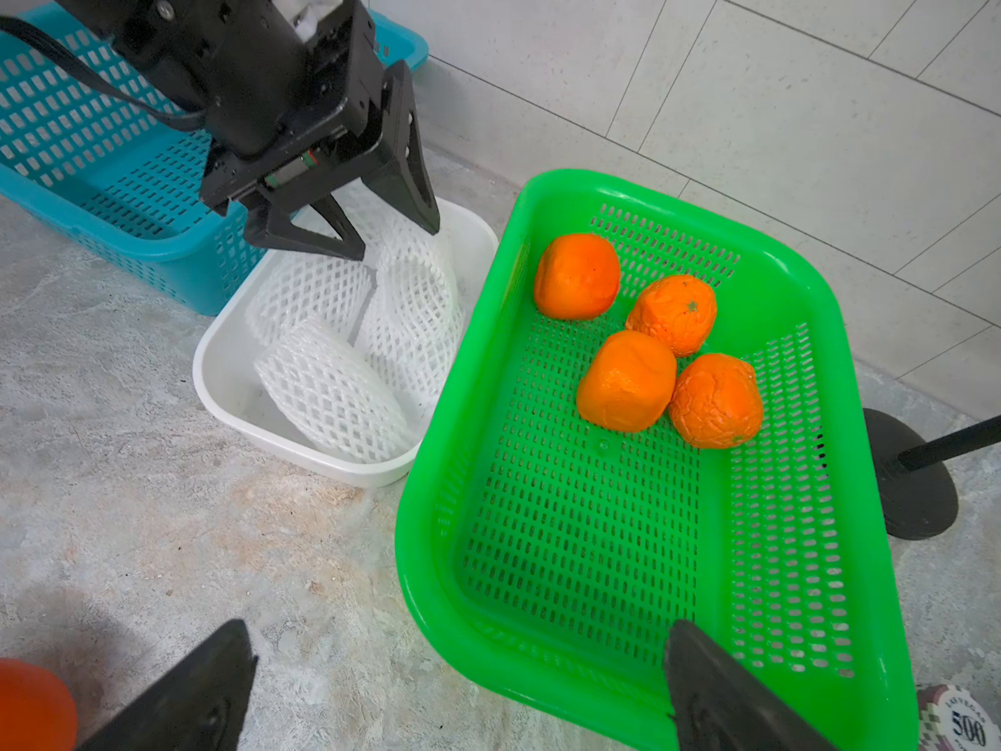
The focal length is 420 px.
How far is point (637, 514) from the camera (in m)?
0.330
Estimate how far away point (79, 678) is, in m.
0.240
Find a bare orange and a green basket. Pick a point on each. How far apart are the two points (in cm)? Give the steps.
Bare orange: pixel (672, 314), depth: about 35.6 cm
Green basket: pixel (572, 533), depth: about 31.6 cm
Difference in the image plane: about 18.7 cm
Depth difference = 35.6 - 31.6 = 4.0 cm
Total distance = sqrt(difference in the image plane^2 + depth difference^2) = sqrt(18.7^2 + 4.0^2) = 19.1 cm
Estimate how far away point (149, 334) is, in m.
0.344
